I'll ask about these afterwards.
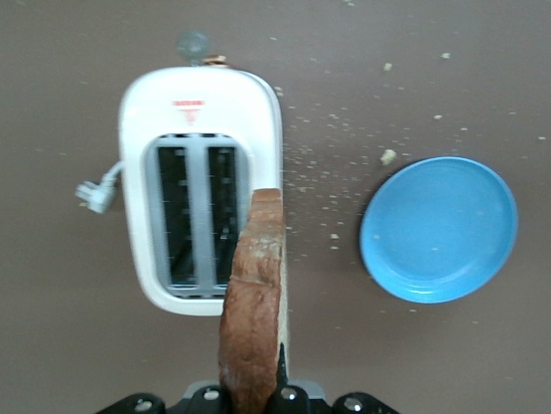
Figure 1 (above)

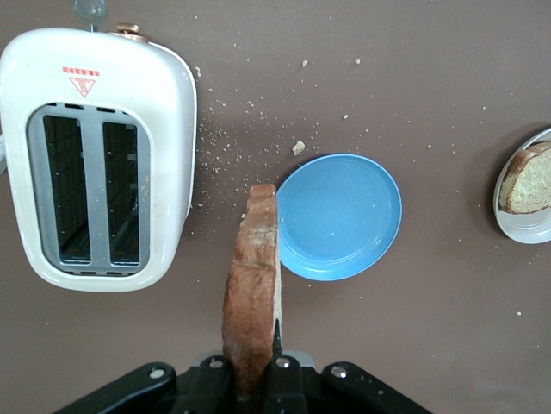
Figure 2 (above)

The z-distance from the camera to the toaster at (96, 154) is 26 centimeters.
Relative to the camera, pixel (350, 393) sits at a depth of 10 centimeters.
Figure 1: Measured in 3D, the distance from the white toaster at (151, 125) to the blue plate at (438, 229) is 38 centimeters.
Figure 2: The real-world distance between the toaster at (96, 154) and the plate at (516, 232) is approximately 61 centimeters.
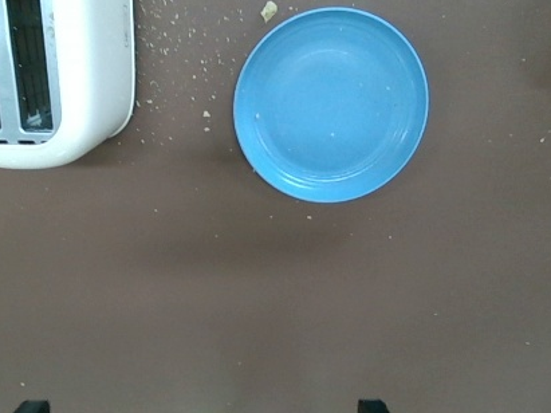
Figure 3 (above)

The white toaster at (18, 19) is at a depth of 39 centimeters.
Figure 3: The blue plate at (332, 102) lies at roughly 55 centimeters from the camera.
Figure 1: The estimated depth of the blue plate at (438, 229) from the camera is 50 centimeters.
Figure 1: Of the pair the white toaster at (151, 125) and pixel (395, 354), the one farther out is pixel (395, 354).
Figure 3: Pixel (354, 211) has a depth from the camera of 60 centimeters.
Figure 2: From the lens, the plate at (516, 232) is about 54 centimeters away.
